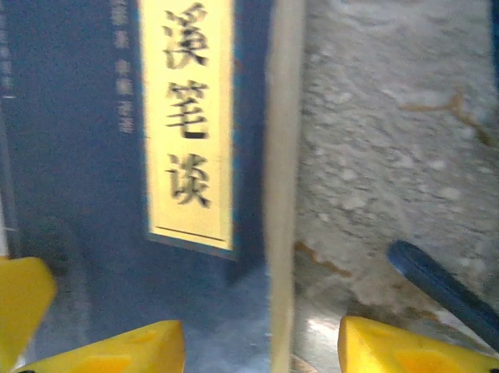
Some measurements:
<question>In the camera's view, which direction should the gripper travel to reach the book, left or right?</question>
<answer>left</answer>
<question>On which side of the book, right or left as the camera sees it, should a brace go so it doesn't tip when the gripper pushes it sideways?</question>
<answer>left</answer>
